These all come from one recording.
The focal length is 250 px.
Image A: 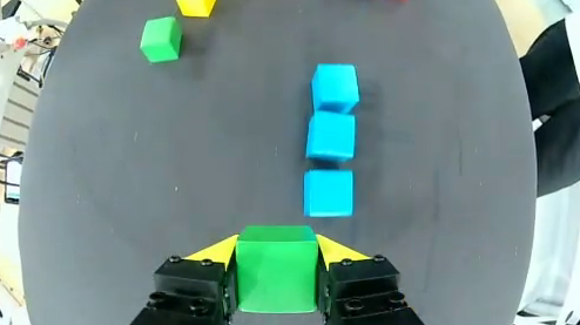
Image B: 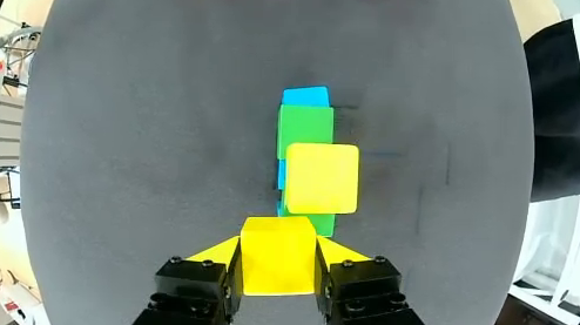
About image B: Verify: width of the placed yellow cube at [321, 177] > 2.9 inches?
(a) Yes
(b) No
(b)

